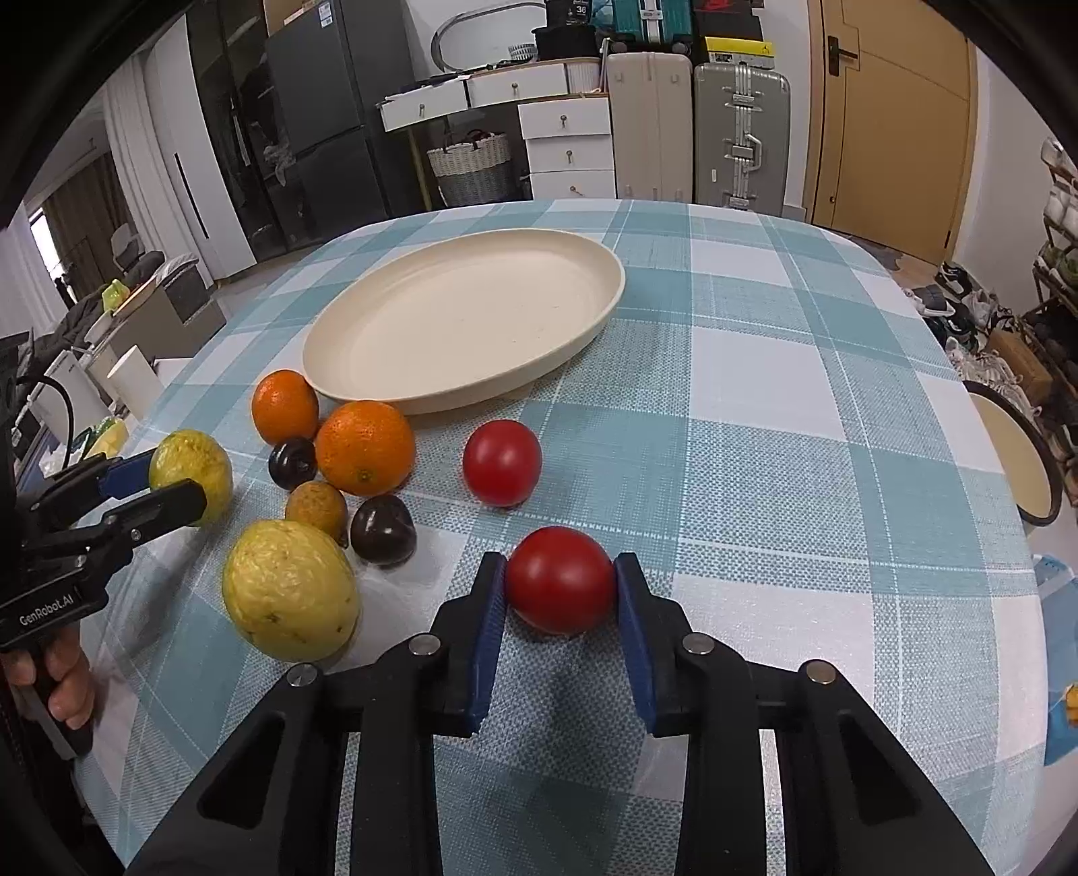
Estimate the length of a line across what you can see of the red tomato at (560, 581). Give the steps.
Actual size ≈ 3.1 cm
Edge pixels: (560, 526), (560, 636)
Size in pixels = 636 − 526 = 110 px
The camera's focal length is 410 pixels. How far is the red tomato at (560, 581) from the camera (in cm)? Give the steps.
Depth = focal length × actual size ÷ size in pixels = 410 × 3.1 ÷ 110 = 11.6 cm
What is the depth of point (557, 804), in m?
0.088
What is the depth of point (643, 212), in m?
0.356
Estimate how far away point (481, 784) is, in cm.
9.3
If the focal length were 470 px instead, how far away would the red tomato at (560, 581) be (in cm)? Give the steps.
Depth = focal length × actual size ÷ size in pixels = 470 × 3.1 ÷ 110 = 13.2 cm
